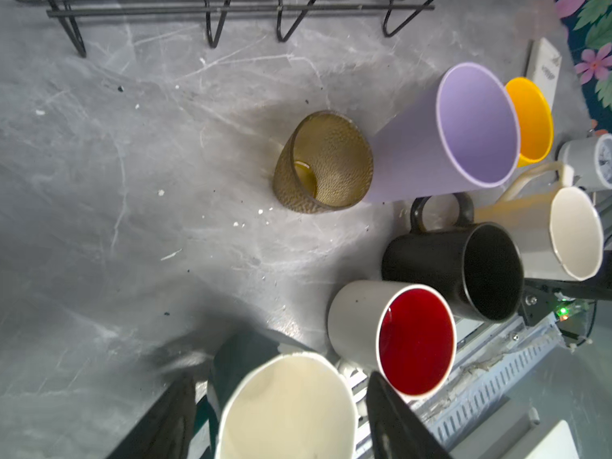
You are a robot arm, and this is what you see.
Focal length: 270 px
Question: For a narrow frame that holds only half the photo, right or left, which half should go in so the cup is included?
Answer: right

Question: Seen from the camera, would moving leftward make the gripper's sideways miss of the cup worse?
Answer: yes

